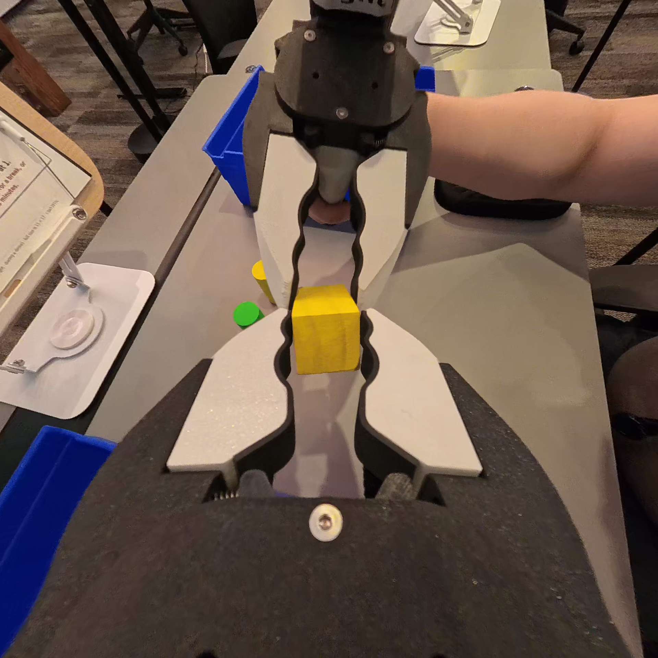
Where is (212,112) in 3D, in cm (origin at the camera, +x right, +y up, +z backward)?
(-25.4, 47.1, -60.1)

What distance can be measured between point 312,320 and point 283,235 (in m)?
0.051

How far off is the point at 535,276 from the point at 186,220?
1.769ft

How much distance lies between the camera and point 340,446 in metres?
0.304

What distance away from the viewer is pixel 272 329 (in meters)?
0.109

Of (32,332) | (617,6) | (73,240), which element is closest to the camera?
(73,240)

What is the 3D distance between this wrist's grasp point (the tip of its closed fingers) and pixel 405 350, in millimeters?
55

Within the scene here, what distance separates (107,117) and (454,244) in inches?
110.64

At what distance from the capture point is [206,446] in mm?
66

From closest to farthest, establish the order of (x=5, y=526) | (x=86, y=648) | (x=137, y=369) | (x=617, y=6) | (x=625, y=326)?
(x=86, y=648) < (x=5, y=526) < (x=137, y=369) < (x=625, y=326) < (x=617, y=6)

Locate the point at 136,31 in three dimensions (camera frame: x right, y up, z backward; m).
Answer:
(-1.689, 2.609, -2.422)

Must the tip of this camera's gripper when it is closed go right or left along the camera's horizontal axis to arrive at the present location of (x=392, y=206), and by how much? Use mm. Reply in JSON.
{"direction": "right", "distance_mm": 34}

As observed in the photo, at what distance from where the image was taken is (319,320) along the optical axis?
0.121 metres

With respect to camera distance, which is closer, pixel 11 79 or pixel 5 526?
pixel 5 526

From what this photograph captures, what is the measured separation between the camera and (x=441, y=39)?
66.2cm

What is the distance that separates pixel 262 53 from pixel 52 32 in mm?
4055

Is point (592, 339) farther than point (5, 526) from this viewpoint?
Yes

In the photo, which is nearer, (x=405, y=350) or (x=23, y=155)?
(x=405, y=350)

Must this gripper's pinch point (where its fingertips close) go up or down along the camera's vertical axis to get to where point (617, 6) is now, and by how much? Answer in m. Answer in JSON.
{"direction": "up", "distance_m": 2.068}

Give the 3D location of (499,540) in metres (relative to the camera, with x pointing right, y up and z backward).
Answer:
(0.031, -0.039, -0.051)

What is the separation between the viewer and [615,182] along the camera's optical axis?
27.9 centimetres

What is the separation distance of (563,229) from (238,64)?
877 mm

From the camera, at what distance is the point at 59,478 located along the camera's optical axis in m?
0.256

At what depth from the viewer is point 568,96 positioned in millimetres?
261

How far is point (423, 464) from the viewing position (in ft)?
0.207

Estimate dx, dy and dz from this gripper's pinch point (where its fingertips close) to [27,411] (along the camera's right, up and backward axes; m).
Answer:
(-0.394, -0.116, -0.218)

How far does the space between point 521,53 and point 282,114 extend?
80.9cm
